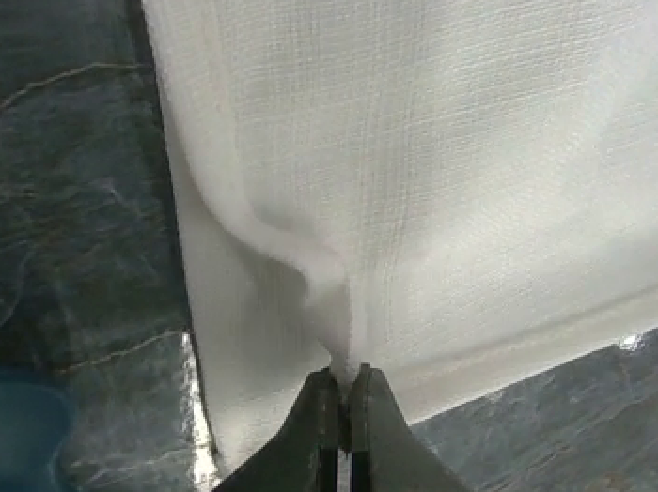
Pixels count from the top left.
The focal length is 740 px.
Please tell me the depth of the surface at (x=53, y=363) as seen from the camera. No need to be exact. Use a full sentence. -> The surface at (x=53, y=363) lies at roughly 13 cm from the camera.
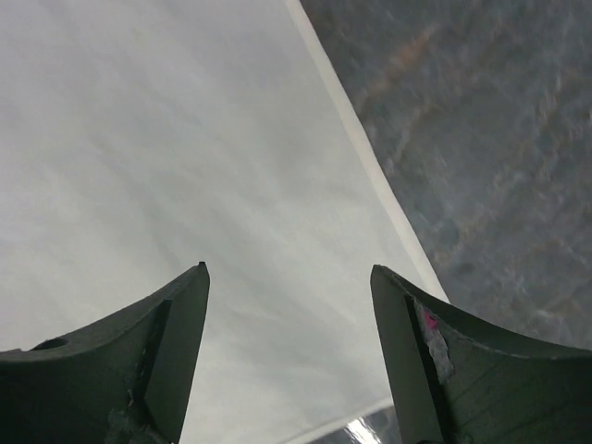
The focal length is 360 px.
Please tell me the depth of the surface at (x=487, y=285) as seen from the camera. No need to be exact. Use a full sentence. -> The surface at (x=487, y=285) lies at roughly 26 cm from the camera.
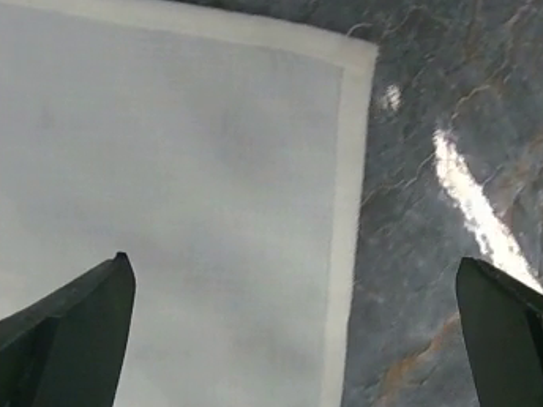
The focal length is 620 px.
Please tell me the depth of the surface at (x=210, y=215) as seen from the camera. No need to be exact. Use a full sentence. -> The surface at (x=210, y=215) lies at roughly 21 cm from the camera.
